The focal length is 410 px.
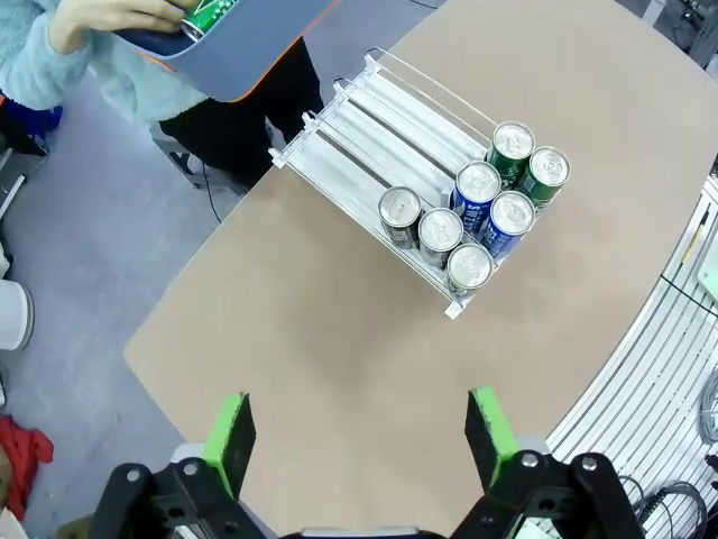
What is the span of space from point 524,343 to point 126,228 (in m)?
1.78

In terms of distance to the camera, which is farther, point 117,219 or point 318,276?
point 117,219

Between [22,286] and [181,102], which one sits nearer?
[181,102]

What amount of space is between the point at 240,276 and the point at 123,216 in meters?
1.46

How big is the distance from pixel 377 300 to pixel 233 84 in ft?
1.15

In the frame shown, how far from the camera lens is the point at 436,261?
0.49 m

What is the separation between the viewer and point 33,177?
1878 mm

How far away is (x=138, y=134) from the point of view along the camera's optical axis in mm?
1765

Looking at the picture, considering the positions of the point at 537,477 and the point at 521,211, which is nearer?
the point at 537,477

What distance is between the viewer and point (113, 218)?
1.70 m

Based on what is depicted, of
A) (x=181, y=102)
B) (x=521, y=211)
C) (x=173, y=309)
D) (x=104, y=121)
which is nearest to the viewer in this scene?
(x=521, y=211)

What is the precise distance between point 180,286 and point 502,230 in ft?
1.66

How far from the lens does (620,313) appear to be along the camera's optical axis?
51.9 centimetres

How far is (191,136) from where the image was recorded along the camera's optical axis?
0.71 meters

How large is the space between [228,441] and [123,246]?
74.14 inches

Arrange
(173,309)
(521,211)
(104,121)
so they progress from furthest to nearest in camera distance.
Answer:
(104,121)
(173,309)
(521,211)

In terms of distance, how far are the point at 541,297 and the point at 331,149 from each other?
39.2cm

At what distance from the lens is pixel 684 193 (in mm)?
526

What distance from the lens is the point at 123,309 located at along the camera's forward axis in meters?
1.60

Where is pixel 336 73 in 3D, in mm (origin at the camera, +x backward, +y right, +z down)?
(-1689, -116, -902)

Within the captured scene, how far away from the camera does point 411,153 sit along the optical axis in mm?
602

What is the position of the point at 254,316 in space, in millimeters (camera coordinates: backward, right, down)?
(-601, -164, 68)

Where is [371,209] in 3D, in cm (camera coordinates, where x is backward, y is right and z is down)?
(-59.5, 1.5, -9.2)
